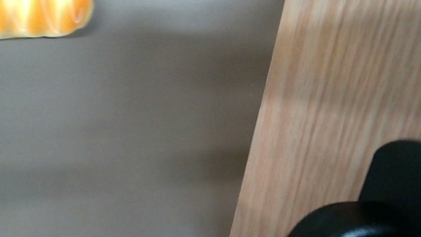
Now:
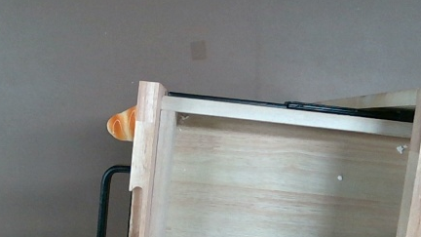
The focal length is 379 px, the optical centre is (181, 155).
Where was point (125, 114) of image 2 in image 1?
out of view
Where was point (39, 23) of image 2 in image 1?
out of view
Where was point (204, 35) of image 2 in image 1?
out of view
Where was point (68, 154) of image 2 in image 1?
out of view
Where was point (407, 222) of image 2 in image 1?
out of view
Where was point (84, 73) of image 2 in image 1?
out of view
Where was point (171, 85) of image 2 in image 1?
out of view
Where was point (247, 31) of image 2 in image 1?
out of view
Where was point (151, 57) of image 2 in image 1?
out of view
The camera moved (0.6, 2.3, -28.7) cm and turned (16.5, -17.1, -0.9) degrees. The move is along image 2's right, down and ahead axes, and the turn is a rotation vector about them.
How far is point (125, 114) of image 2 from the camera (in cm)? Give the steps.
In image 1: out of view, so can't triangulate
Estimated depth: about 59.2 cm
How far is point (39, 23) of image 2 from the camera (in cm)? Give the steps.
In image 1: out of view, so can't triangulate
Estimated depth: about 61.1 cm
